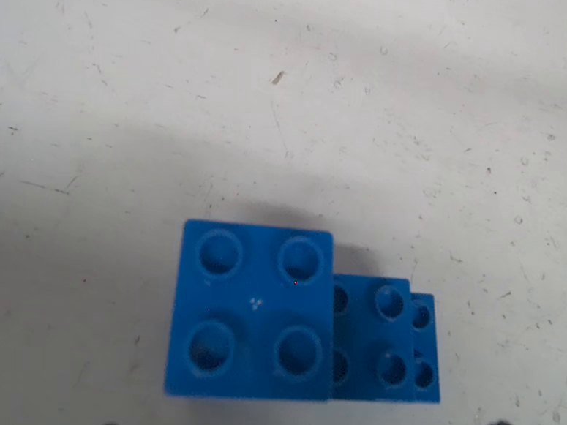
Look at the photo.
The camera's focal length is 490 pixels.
What would you say the width of the blue cube lego brick at pixel x=252, y=312 is?
3.0 cm

Need depth of the blue cube lego brick at pixel x=252, y=312 from the camera.
9.4 cm

